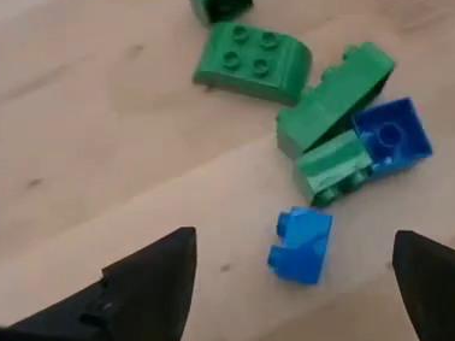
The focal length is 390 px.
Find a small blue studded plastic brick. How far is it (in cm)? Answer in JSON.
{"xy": [301, 245], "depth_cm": 17.0}
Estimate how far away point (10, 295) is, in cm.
20.4
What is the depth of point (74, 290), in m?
0.20
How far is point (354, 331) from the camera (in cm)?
19.1
